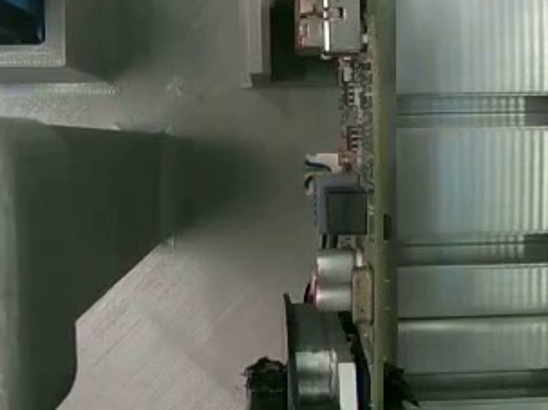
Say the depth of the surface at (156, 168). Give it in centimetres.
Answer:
18.7
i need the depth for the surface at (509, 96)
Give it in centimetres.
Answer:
20.0
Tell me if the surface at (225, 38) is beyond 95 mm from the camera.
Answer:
Yes
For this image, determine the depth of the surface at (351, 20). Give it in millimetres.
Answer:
120
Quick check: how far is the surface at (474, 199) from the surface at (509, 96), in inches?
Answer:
1.2
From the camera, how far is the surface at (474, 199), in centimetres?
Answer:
20.2
